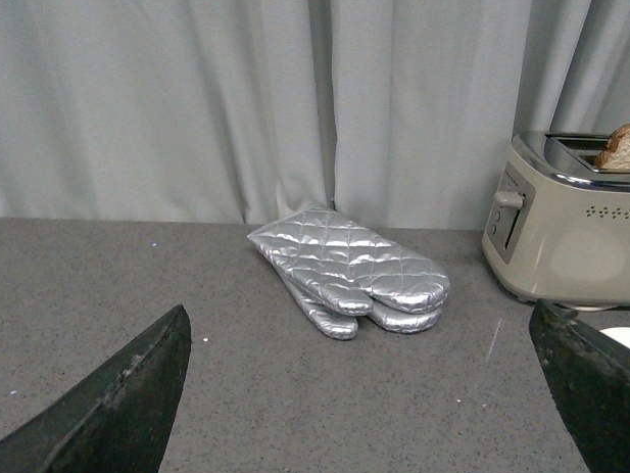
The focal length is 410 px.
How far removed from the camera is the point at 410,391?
0.414m

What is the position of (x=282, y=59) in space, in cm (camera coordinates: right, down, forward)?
(-4.3, -23.2, 53.5)

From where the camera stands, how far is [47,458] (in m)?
0.057

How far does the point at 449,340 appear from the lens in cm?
47.7

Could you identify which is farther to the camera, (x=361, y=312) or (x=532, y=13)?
(x=532, y=13)

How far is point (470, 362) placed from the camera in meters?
0.449

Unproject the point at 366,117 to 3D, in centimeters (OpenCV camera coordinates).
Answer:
(7.2, -16.6, 57.2)

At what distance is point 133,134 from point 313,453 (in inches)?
19.86

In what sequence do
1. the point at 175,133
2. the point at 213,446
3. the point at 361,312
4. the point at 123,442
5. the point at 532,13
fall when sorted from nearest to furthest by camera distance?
the point at 123,442 → the point at 213,446 → the point at 361,312 → the point at 532,13 → the point at 175,133

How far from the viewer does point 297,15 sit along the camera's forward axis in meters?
0.508

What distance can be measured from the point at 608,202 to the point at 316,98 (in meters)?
0.375

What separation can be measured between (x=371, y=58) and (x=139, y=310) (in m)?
0.436

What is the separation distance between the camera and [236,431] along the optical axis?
1.221ft

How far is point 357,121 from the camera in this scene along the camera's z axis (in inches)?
22.61

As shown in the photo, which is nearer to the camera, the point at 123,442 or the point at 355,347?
the point at 123,442

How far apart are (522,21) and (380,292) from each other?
1.260 ft

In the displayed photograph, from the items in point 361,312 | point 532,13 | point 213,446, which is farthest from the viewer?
point 532,13

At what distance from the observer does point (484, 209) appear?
0.665 metres

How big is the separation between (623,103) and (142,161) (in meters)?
0.730

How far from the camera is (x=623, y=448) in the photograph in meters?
0.072

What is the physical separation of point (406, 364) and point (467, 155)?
1.110ft

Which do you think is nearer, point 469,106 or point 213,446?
point 213,446

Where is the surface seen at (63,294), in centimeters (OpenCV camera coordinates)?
(-32.7, 7.6, 52.7)
